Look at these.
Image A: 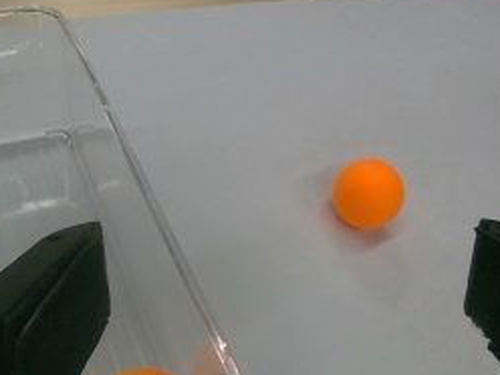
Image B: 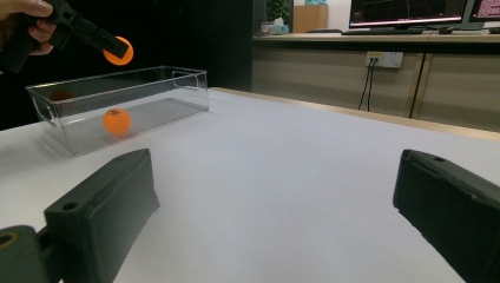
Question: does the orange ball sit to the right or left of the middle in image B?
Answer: Left.

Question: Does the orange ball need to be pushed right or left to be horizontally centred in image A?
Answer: Left.

